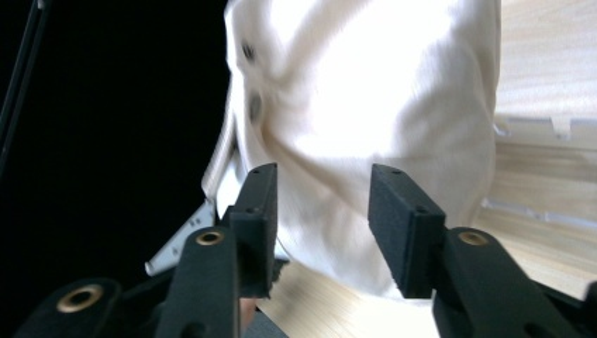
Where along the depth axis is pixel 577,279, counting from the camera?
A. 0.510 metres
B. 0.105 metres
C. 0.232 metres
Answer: C
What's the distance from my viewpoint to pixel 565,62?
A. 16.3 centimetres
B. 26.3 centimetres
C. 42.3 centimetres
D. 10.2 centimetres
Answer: B
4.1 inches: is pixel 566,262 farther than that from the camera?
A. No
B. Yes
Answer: B
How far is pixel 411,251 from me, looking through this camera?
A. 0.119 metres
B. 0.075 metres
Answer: B
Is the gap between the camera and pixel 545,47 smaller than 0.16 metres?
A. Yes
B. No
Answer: B
